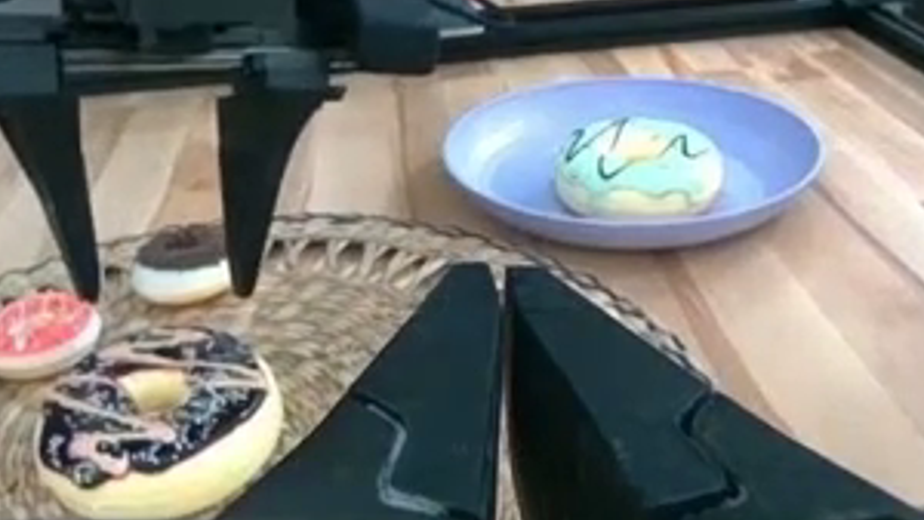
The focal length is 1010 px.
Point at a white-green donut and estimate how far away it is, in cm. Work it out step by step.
Position in the image: (636, 167)
Edges: (559, 167), (722, 167)
Size in pixels = 722 - 559 = 163 px
Real size ≈ 7.9 cm
Depth = focal length * real size / size in pixels = 1010 * 7.9 / 163 = 49.0 cm
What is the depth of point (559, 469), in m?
0.081
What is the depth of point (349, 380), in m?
0.390
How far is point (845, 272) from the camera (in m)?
0.445
